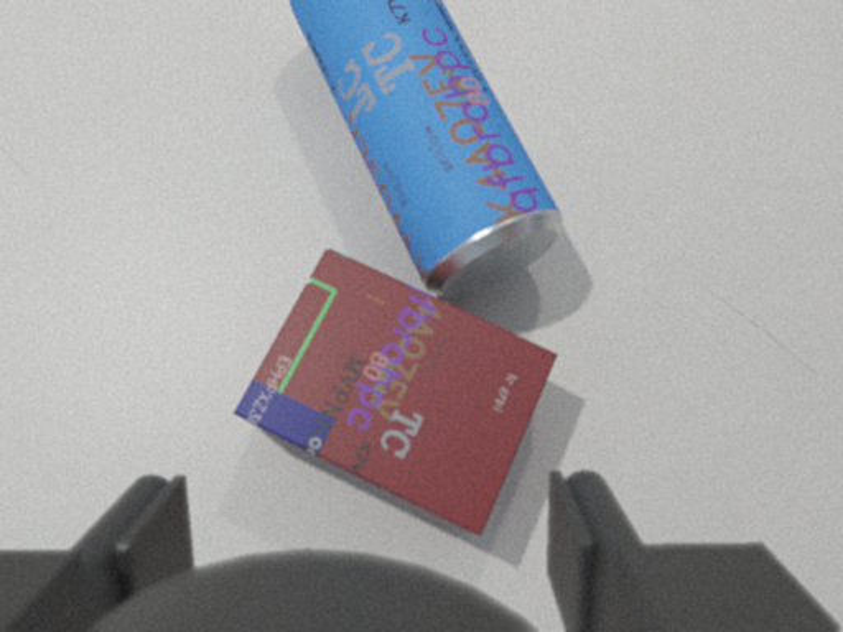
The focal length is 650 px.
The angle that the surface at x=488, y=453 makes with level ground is 0°.
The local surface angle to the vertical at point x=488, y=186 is 89°.
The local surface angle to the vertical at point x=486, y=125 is 66°.
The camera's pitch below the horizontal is 74°.
